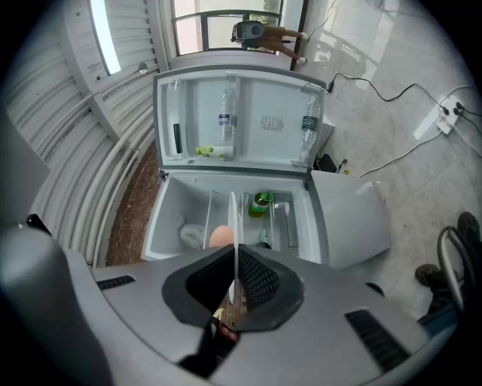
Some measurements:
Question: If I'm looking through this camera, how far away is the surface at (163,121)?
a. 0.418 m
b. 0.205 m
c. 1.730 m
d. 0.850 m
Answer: a.

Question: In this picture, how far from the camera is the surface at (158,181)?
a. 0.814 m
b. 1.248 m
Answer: b.

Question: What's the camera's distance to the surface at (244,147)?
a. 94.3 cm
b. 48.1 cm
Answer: b.

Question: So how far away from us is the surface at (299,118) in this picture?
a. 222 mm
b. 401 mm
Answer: b.

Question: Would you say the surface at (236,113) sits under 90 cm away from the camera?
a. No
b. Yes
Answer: b.

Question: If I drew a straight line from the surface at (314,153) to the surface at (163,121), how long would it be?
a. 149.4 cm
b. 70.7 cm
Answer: b.

